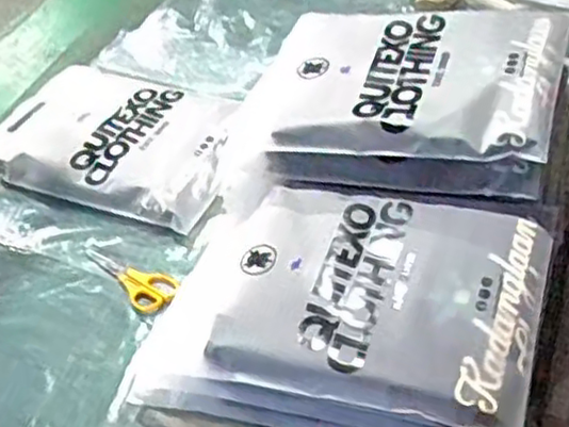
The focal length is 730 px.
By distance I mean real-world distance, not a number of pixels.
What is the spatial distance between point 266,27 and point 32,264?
1.698 ft

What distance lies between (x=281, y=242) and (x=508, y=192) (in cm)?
22.1

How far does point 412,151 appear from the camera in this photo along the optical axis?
2.308ft

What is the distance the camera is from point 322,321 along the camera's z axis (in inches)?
24.81

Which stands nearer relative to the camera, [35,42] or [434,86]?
[434,86]

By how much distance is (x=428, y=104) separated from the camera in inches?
28.70

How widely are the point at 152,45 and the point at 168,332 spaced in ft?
1.90

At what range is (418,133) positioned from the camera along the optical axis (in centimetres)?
70.5

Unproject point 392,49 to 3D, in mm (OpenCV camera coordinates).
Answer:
(120, -177, 807)

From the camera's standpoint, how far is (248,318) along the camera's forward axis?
0.65 metres

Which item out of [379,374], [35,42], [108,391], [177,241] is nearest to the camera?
[379,374]

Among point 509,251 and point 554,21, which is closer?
point 509,251

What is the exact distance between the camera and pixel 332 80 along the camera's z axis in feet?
2.61

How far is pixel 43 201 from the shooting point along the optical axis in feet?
3.03

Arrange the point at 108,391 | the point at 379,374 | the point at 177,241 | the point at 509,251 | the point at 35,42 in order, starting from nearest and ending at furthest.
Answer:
the point at 379,374, the point at 509,251, the point at 108,391, the point at 177,241, the point at 35,42

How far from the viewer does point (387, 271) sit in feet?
2.14

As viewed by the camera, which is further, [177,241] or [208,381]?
[177,241]

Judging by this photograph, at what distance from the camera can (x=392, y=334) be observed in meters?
0.60

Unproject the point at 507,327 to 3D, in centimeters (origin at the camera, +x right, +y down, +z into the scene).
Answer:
(19.0, 9.7, 59.9)

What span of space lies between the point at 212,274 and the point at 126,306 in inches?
5.00

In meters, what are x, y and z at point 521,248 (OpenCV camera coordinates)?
(0.218, 0.032, 0.650)

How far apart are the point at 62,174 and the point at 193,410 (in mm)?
396

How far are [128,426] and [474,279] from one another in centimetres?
35.2
